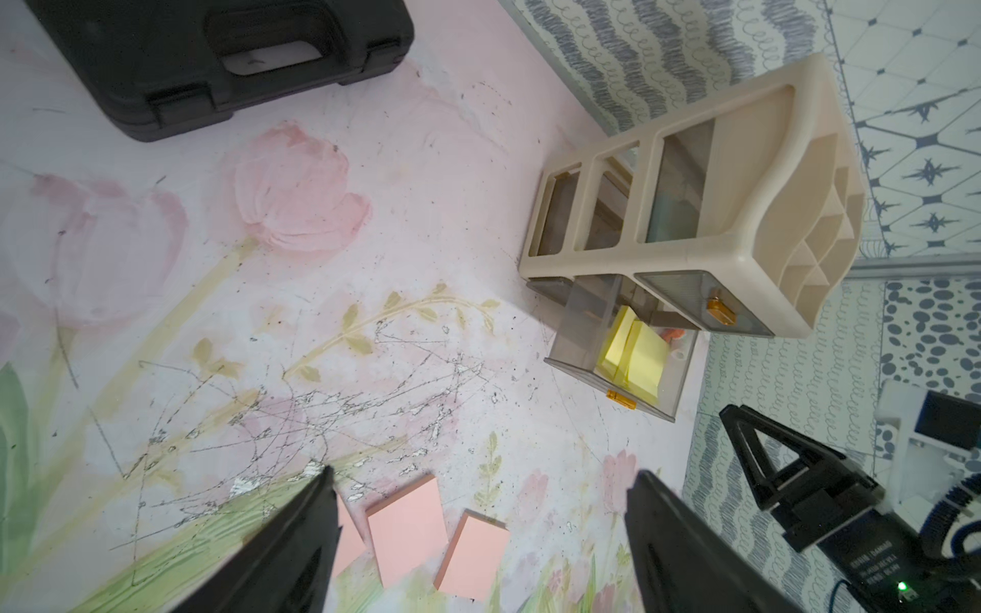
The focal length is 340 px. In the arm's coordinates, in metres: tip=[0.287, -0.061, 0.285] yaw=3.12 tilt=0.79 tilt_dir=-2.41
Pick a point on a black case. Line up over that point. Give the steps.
Black case: pixel (141, 49)
Spot straight below the gripper: (307, 368)
Offset right in the image ~ -0.103 m
Offset up in the image ~ 0.193 m
Image right, in the arm's axes = (cos(yaw), sin(yaw)) = (cos(3.12), sin(3.12)) = (-1.000, 0.022)
Image up, in the arm's axes = (-sin(yaw), cos(yaw)) = (-0.022, -1.000)
Move = offset right * image right + offset up * image up = -0.103 * (-1.000, 0.022) + 0.193 * (-0.022, -1.000) = (0.099, -0.195) m
Target = tip + move = (0.287, -0.061) + (0.099, -0.195) = (0.386, -0.256) m
Length of the move = sqrt(0.099**2 + (-0.195)**2) = 0.219 m
Lined up to begin with (within 0.02 m)? 0.219 >= 0.02, so no
